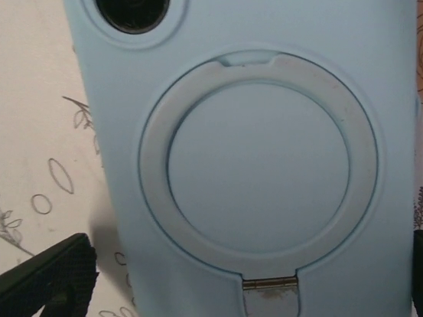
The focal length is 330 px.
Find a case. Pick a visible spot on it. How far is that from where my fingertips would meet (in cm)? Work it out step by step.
Where the fingertips would meet: at (253, 253), depth: about 9.5 cm
Case: at (258, 42), depth: about 7.1 cm
Forward = object depth - fingertip depth = 7.1 - 9.5 = -2.4 cm
Right of the fingertips: about 0.1 cm
Down from the fingertips: about -5.4 cm
Total distance = sqrt(forward^2 + right^2 + down^2) = sqrt((-2.4)^2 + 0.1^2 + (-5.4)^2) = 5.9 cm
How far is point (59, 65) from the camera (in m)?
0.08
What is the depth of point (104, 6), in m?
0.07
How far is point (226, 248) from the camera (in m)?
0.09
